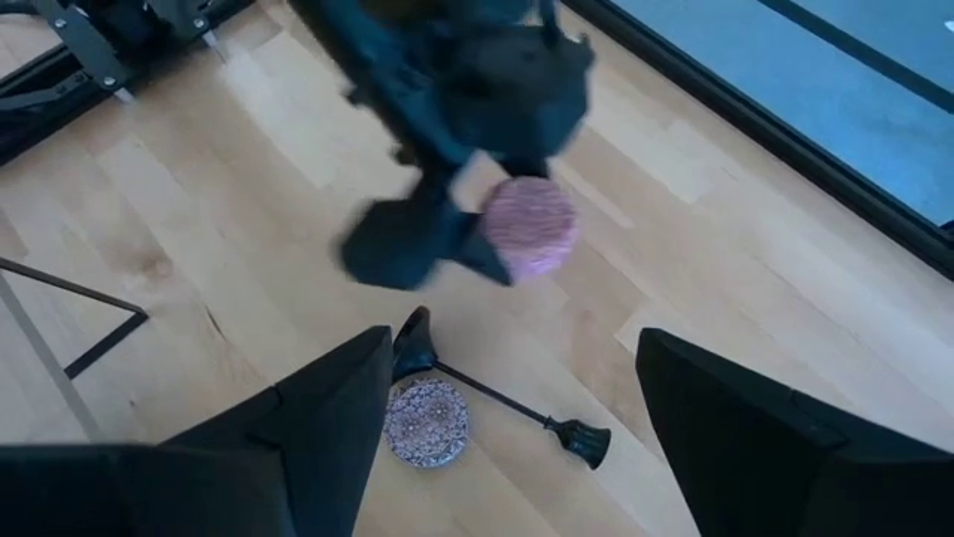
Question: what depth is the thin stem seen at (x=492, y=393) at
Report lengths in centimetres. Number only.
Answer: 39

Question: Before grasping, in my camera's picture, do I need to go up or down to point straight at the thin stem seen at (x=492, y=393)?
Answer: down

